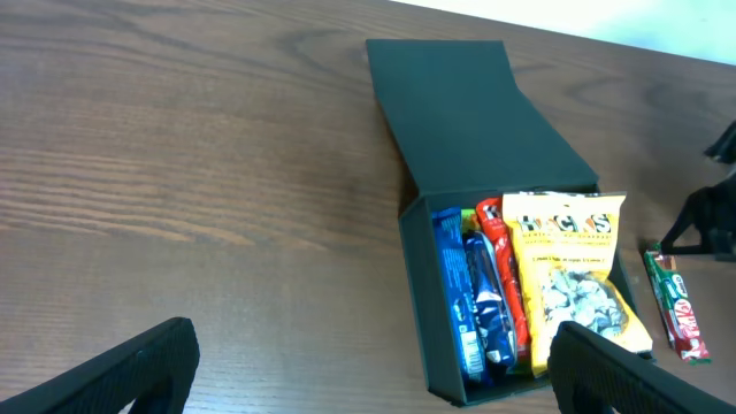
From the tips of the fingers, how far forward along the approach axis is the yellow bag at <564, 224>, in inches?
9.8 in along the approach axis.
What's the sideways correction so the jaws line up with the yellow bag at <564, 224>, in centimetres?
For the yellow bag at <564, 224>: 18.9 cm right.
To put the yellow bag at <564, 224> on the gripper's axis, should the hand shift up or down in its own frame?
Move down.
